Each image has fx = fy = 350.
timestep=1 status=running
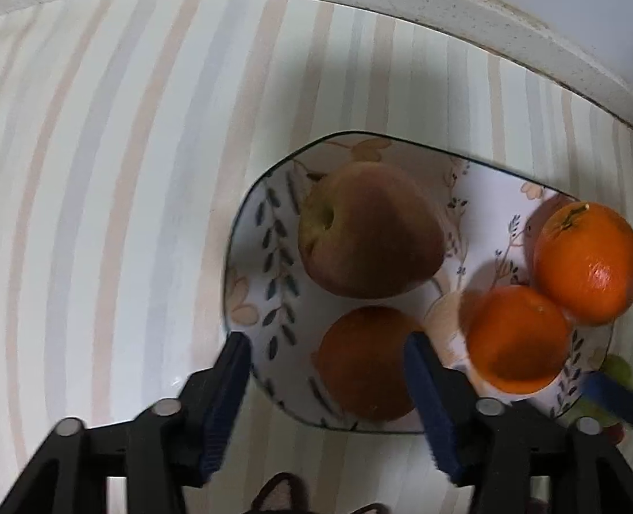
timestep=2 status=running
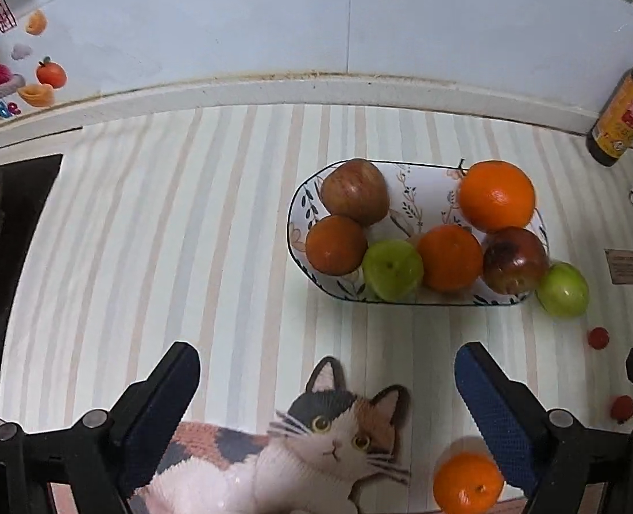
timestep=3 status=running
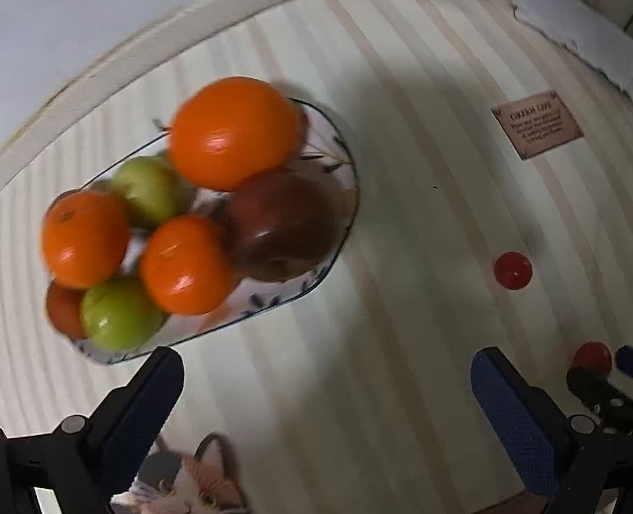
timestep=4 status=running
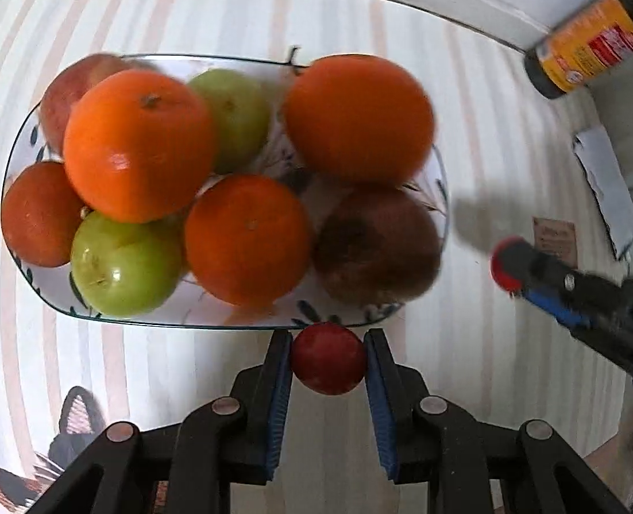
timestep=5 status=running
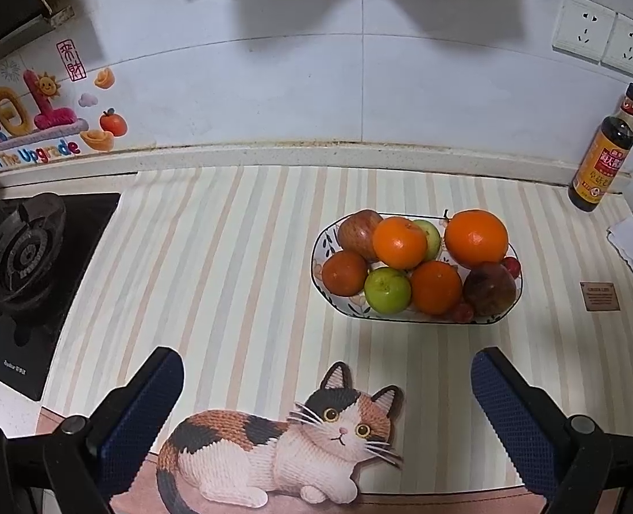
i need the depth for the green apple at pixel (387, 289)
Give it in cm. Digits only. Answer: 37.1
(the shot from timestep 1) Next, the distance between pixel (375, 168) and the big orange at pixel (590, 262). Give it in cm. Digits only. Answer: 13.1
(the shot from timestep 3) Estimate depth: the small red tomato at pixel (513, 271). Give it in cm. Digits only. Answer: 19.6
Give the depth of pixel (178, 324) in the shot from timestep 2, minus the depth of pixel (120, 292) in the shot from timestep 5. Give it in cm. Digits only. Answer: -13.7
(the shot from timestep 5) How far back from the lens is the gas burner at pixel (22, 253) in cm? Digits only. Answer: 50.2
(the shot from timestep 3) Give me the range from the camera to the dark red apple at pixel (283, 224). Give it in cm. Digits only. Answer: 17.5
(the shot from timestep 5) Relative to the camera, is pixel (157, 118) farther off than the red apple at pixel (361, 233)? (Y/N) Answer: Y.
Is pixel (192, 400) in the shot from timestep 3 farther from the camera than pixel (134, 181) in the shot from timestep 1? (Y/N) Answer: Y.
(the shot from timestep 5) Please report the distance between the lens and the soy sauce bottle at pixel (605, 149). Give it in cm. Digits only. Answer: 38.8
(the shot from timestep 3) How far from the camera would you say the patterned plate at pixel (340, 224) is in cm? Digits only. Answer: 20.9
